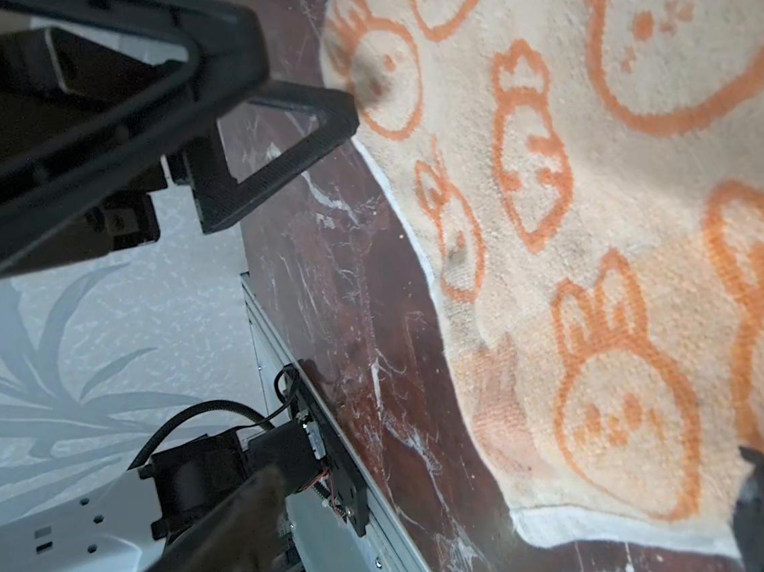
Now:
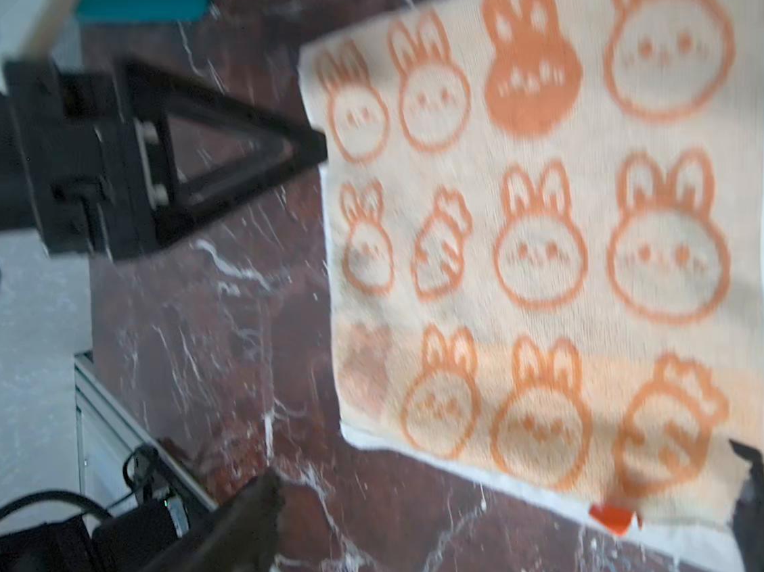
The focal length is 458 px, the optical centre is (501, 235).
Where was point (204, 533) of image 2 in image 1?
on the gripper
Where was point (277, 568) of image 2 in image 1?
[397, 518]
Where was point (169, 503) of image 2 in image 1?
[308, 427]
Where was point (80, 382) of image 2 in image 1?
[247, 298]
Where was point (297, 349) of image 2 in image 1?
[390, 298]
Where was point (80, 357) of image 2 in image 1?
[243, 276]
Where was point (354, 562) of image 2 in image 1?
[467, 550]
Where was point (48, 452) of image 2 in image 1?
[233, 356]
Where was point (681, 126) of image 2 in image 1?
out of view
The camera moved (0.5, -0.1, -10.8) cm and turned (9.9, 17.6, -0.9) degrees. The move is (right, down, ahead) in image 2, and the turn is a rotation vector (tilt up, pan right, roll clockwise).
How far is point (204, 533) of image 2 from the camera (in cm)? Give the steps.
In image 1: it moves with the camera, so can't triangulate
Depth ~ 7.5 cm
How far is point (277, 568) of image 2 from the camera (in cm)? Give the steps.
In image 1: (397, 518)
Lens distortion: small, but non-square pixels can throw off triangulation
Depth ~ 38.7 cm
